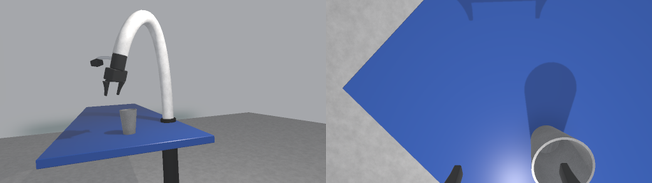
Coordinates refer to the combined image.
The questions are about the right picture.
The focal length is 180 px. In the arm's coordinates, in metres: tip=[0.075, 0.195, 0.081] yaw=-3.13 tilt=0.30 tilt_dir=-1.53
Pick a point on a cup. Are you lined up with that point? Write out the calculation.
Cup: at (558, 155)
Where the gripper would land: (510, 121)
Error right in the image ≈ 0.080 m
Error up in the image ≈ -0.056 m
Image right, in the arm's axes = (cos(yaw), sin(yaw)) = (cos(-3.13), sin(-3.13)) = (-1.000, -0.012)
Image up, in the arm's axes = (-sin(yaw), cos(yaw)) = (0.012, -1.000)
Move = error right × image right + error up × image up = 0.080 × (-1.000, -0.012) + (-0.056) × (0.012, -1.000) = (-0.081, 0.055) m
Target = tip + move = (0.075, 0.195) + (-0.081, 0.055) = (-0.006, 0.250) m
Distance to move = √((-0.081)² + 0.055²) = 0.098 m
Lined up (within 0.02 m)? 0.098 ≥ 0.02, so no
